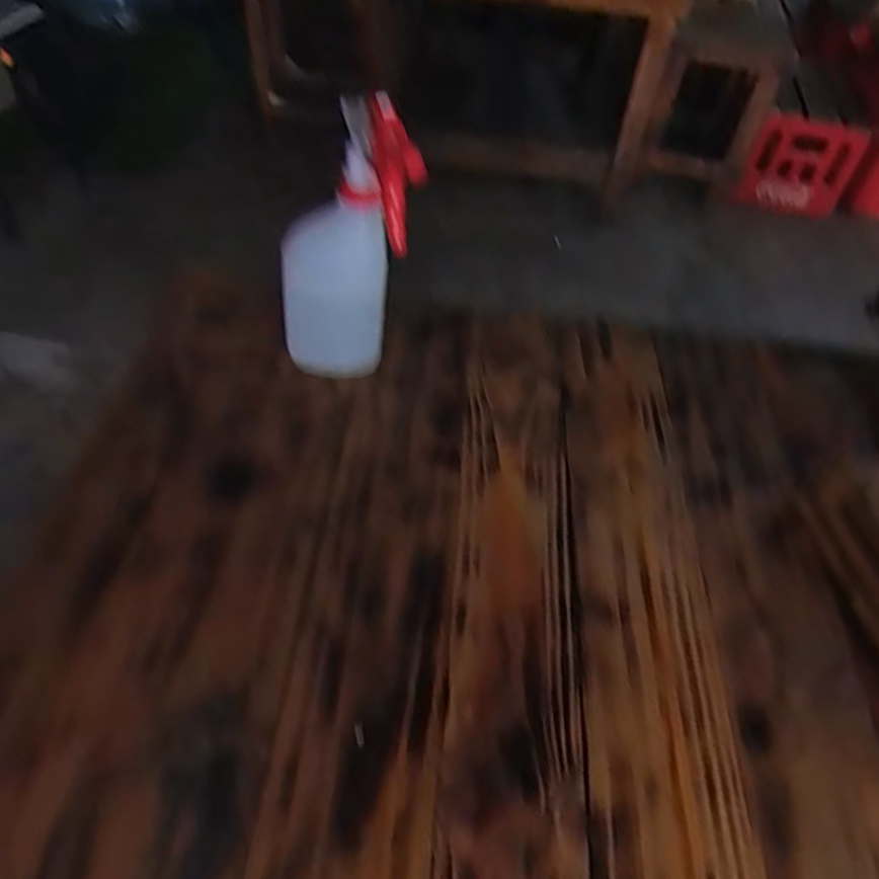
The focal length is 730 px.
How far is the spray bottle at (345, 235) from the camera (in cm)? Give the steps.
Endpoints: (383, 91), (311, 373)
Actual span ≈ 22.7 cm
Apparent span = √((383 − 311)² + (373 − 91)²) = 291 px
Distance from the camera = focal length × actual span ÷ apparent span = 730 × 22.7 ÷ 291 = 56.9 cm
